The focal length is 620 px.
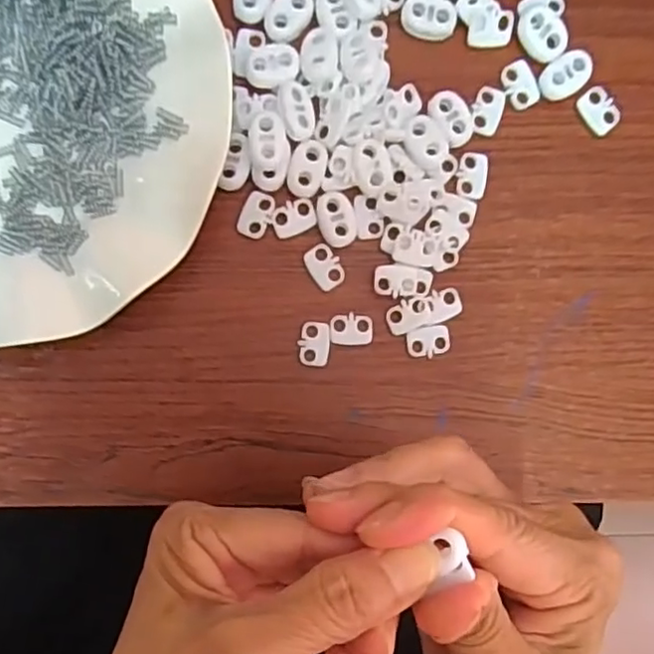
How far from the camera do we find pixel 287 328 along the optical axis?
27.8 cm

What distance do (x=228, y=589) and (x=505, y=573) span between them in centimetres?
8.2

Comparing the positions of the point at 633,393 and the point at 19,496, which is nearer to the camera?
the point at 19,496

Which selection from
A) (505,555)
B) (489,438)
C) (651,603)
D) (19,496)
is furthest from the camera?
(651,603)

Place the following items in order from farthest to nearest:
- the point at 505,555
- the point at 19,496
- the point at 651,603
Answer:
the point at 651,603 → the point at 19,496 → the point at 505,555

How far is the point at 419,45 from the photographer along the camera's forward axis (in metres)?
0.305

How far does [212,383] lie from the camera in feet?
0.891

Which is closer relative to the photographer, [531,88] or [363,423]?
[363,423]

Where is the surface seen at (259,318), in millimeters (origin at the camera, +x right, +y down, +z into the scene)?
(-30, 0, 277)

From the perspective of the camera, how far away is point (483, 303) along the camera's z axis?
294mm

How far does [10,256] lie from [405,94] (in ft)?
0.583

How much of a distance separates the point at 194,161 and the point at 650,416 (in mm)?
229

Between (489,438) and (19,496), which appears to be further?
(489,438)

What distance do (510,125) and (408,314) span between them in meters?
0.091

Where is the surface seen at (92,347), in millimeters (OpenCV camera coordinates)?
(-102, 12, 267)

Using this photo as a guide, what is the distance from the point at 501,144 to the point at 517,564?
19.2cm

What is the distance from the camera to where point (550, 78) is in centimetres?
30.8

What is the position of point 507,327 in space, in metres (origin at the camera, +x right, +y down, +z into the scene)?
(0.078, 0.006, 0.294)

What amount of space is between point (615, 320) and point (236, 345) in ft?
0.559

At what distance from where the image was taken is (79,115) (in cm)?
27.1

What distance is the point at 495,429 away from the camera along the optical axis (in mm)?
285

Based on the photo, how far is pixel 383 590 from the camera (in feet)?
0.514

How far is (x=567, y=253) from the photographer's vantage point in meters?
0.304
